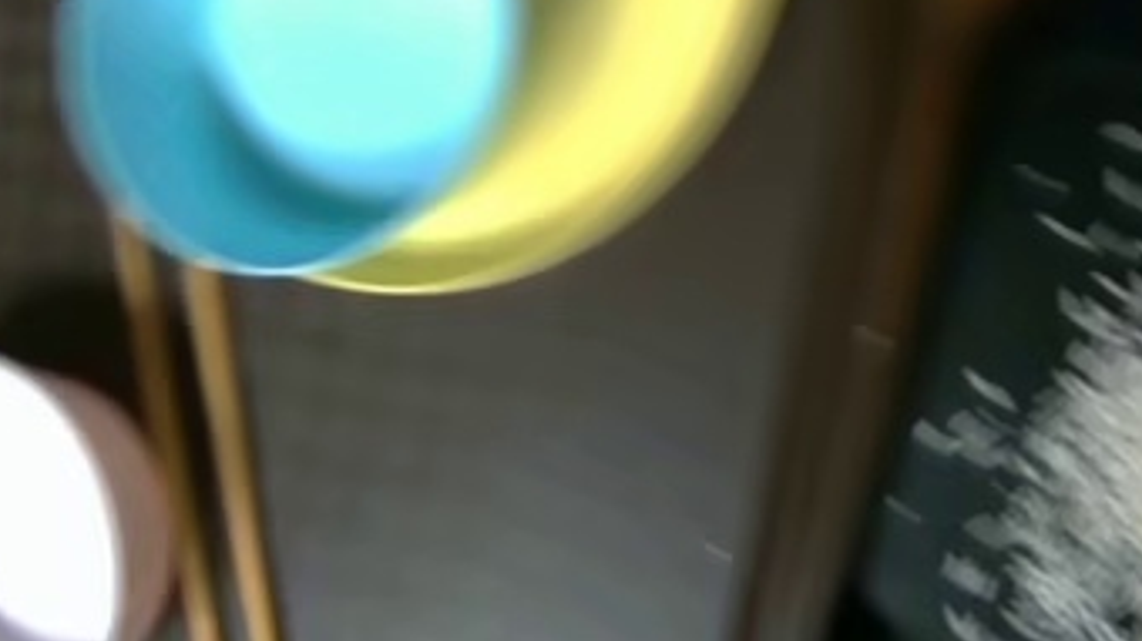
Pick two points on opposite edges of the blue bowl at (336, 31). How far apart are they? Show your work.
Physical span ≈ 12.0 cm
Edges: (58, 31), (522, 31)
Apparent span = 522 − 58 = 464 px
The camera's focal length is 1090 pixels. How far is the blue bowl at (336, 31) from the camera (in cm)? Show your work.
Depth = focal length × physical span ÷ apparent span = 1090 × 12.0 ÷ 464 = 28.2 cm
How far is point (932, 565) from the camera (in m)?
0.273
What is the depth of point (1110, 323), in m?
0.257
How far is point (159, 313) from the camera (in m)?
0.335
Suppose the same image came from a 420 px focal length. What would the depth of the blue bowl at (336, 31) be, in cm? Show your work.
Depth = focal length × physical span ÷ apparent span = 420 × 12.0 ÷ 464 = 10.9 cm
